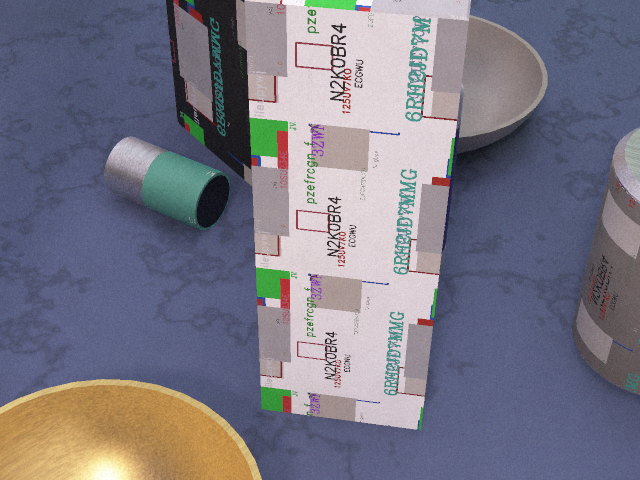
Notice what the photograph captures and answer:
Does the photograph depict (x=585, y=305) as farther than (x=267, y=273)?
Yes

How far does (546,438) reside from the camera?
0.466 m

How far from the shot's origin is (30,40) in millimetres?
711

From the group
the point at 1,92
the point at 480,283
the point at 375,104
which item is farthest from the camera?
the point at 1,92

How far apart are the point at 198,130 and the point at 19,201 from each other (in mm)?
111

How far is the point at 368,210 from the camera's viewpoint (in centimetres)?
38.9

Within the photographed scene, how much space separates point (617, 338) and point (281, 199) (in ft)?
0.574

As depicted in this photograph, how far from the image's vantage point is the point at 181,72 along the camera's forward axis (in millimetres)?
608

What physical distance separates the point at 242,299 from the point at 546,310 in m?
0.152

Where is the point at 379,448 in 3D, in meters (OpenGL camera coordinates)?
(0.026, -0.091, -0.461)

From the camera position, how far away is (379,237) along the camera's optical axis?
39.7 centimetres

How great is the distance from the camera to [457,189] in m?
0.596

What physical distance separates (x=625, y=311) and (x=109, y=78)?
1.223ft

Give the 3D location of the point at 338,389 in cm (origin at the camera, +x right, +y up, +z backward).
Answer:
(0.8, -6.5, -45.8)

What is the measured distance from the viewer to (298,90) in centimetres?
35.9

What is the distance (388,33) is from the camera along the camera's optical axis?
33.9 cm

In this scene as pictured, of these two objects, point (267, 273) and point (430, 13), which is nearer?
point (430, 13)

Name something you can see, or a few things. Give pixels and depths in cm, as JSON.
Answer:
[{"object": "box", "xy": [351, 197], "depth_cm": 38.6}]
